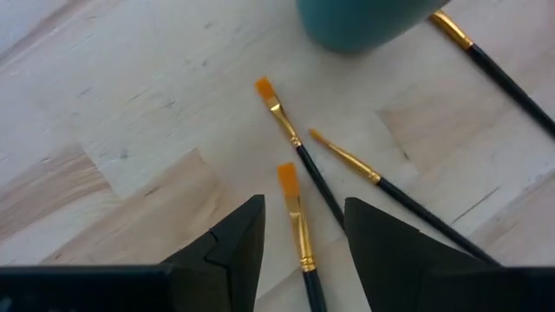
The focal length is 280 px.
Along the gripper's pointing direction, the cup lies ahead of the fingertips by 3.5 cm.
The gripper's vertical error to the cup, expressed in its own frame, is 6.8 cm up.
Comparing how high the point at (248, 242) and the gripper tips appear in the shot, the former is lower.
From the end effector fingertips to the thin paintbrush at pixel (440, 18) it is 13.7 cm.
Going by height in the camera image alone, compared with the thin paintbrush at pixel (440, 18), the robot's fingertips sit lower.
